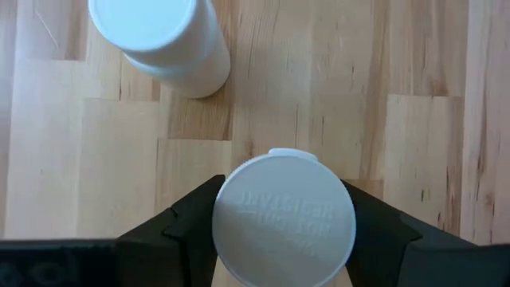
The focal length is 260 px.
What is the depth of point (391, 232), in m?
0.064
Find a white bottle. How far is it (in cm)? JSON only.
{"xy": [163, 31], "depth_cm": 8.0}
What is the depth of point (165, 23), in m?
0.080
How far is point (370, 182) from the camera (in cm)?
14.7
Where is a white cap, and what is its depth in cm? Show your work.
Location: (284, 218)
Opposite edges: (213, 218), (355, 218)
Size in pixels = 355 − 213 = 142 px
Real size ≈ 4.4 cm
Depth = focal length × real size / size in pixels = 260 × 4.4 / 142 = 8.1 cm
